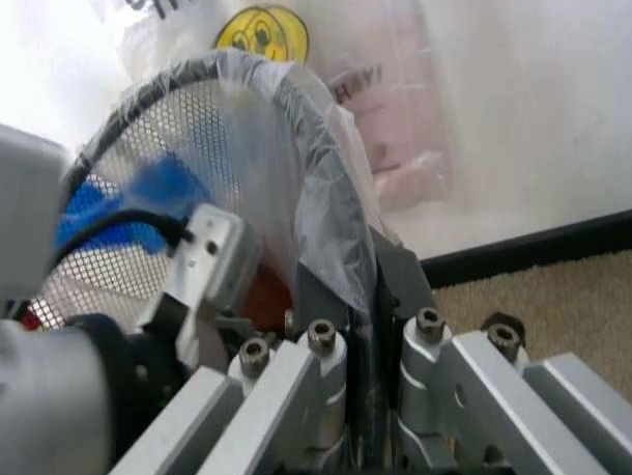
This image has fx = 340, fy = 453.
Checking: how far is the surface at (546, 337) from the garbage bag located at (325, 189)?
Approximately 0.478 metres
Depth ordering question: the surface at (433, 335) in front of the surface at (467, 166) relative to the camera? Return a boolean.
True
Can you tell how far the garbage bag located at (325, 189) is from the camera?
Approximately 0.103 metres
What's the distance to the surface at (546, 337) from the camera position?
Approximately 0.452 metres
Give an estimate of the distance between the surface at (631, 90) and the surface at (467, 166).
Approximately 0.174 metres
